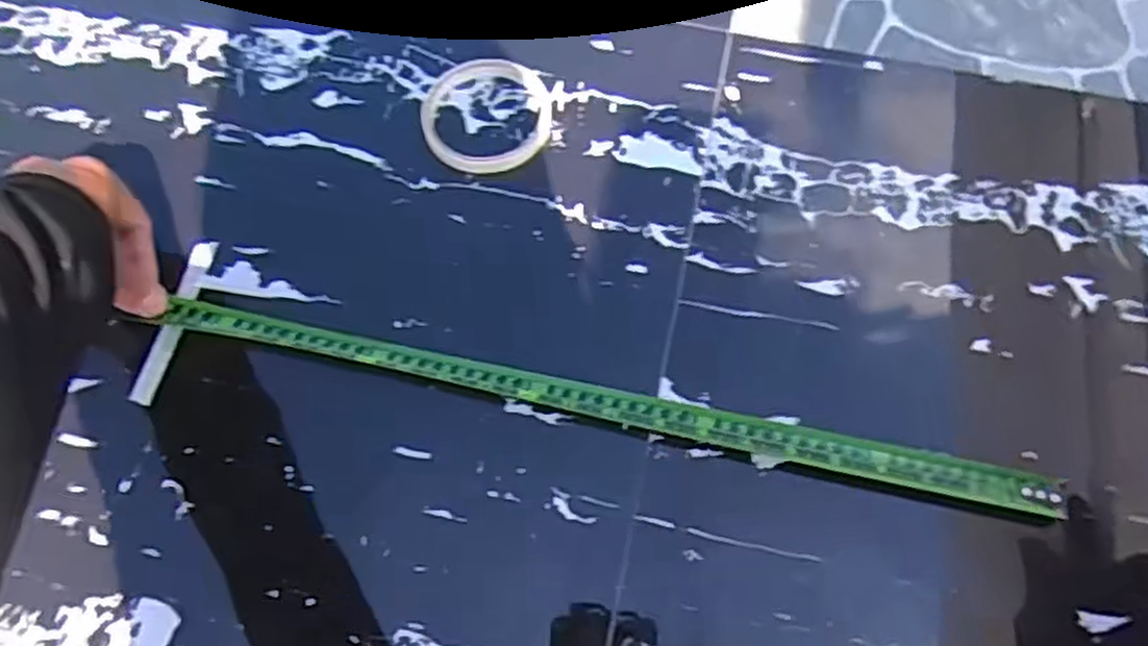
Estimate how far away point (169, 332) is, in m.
0.497
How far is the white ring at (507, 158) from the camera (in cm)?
55.7
